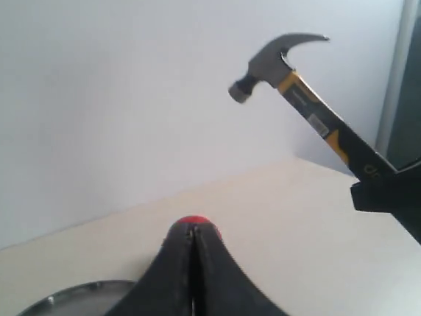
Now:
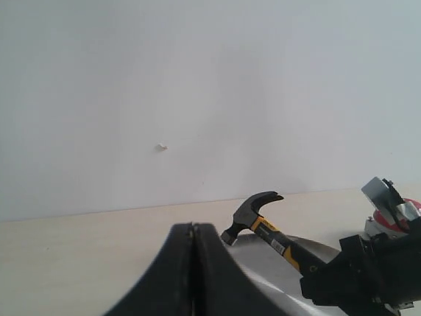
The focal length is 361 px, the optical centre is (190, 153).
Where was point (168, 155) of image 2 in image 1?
out of view
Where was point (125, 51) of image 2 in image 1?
out of view
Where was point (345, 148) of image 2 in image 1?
[163, 150]
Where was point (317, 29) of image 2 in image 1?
[115, 26]
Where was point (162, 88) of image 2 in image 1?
out of view
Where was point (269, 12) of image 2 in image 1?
[51, 3]
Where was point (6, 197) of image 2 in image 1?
out of view
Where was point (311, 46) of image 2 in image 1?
[111, 45]
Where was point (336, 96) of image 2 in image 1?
[147, 98]
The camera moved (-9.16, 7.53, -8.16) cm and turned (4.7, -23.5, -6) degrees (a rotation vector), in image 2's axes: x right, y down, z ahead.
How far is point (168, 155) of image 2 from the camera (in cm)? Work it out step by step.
In image 1: out of view, so can't triangulate
Depth by eye: about 69.4 cm
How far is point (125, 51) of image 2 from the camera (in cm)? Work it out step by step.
In image 1: out of view, so can't triangulate
Depth by eye: about 61.2 cm
